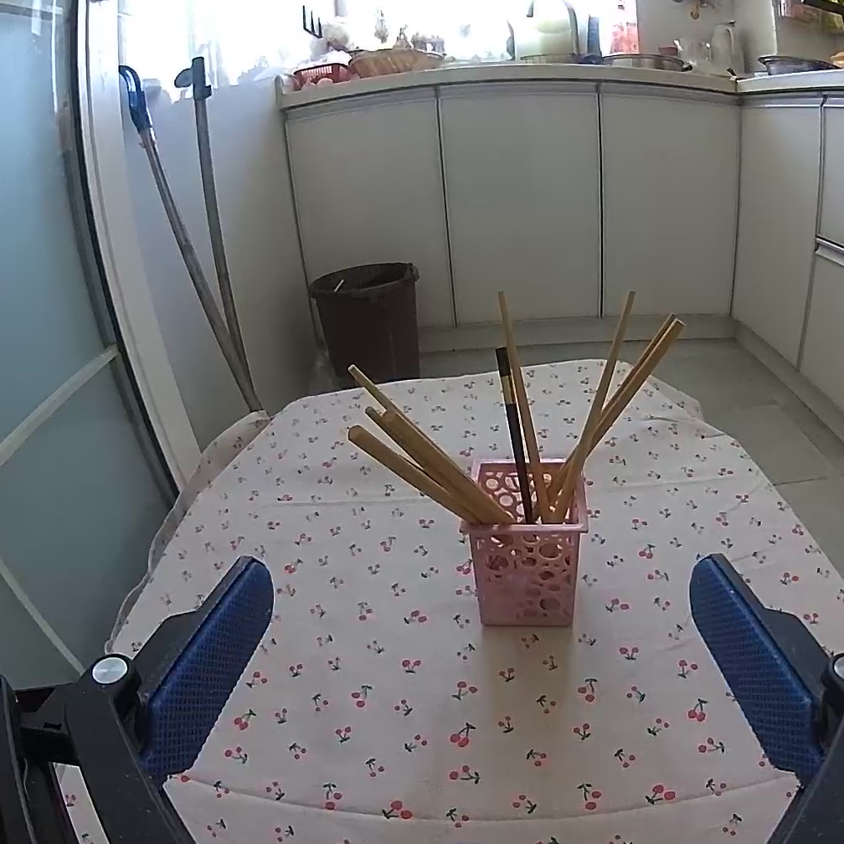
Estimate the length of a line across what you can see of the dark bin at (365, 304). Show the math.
True size ≈ 22.3 cm
Edge pixels: (321, 323), (416, 322)
Apparent size = sqrt((416 - 321)^2 + (323 - 322)^2) = 95 px
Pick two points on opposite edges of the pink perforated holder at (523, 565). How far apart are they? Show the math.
True size ≈ 7.2 cm
Edge pixels: (468, 537), (578, 555)
Apparent size = sqrt((578 - 468)^2 + (555 - 537)^2) = 111 px
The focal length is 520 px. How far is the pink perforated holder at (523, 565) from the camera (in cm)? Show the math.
Distance from the camera = focal length * true size / apparent size = 520 * 7.2 / 111 = 33.7 cm
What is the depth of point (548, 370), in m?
0.720
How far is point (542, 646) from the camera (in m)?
0.343
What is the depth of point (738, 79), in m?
1.032
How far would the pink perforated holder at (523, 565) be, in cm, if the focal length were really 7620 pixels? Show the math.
Distance from the camera = focal length * true size / apparent size = 7620 * 7.2 / 111 = 494.3 cm
